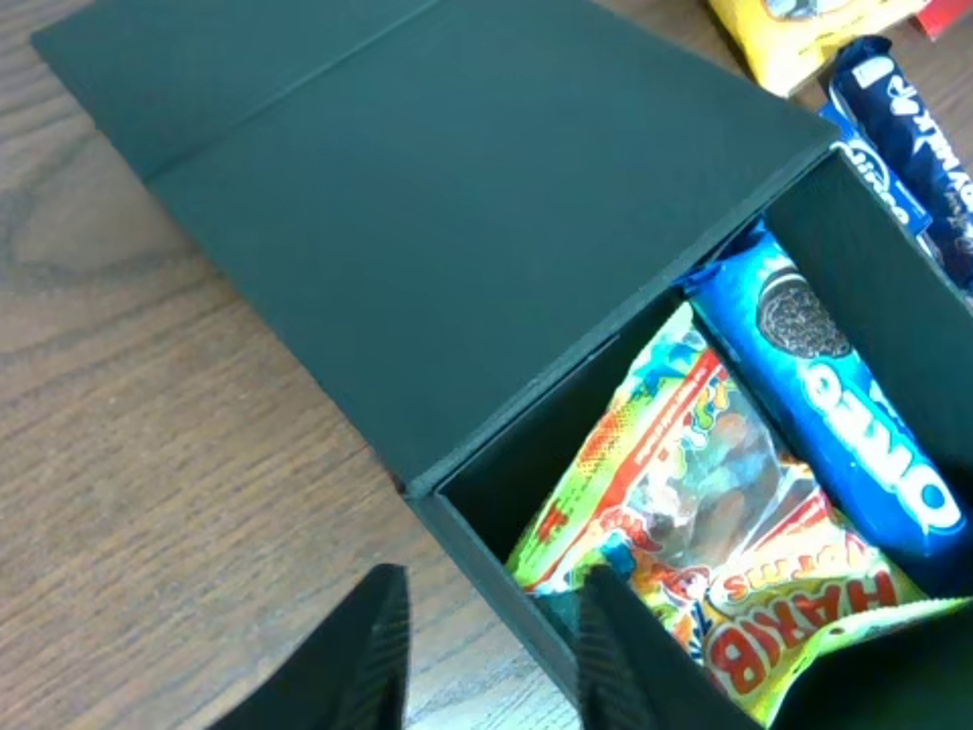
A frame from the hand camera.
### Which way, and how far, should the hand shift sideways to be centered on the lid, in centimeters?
left 1.4

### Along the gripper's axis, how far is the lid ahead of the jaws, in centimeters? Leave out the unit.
18.3

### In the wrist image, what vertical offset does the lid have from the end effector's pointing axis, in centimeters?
up 2.9

